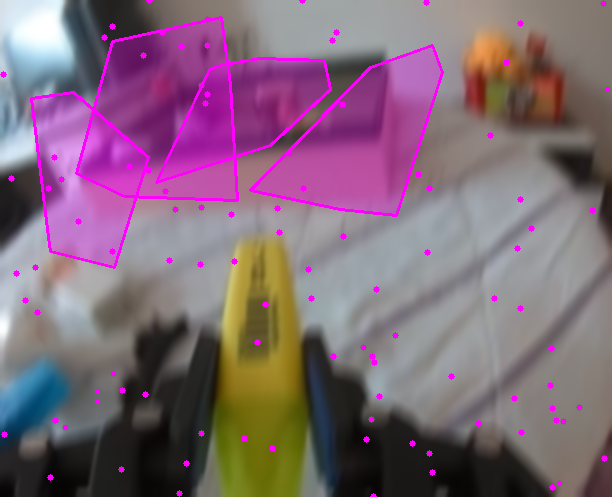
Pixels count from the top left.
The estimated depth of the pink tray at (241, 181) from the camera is 28.0 cm.
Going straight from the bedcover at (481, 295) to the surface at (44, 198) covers 263.3 cm.
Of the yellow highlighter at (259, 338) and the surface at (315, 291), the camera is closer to the yellow highlighter at (259, 338).
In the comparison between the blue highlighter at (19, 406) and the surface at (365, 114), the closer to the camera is the blue highlighter at (19, 406).
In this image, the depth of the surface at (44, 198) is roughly 206.2 cm.
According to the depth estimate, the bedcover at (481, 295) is 17.7 cm from the camera.
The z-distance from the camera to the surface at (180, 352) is 18.8 cm.
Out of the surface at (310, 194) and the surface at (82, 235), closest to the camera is the surface at (310, 194).
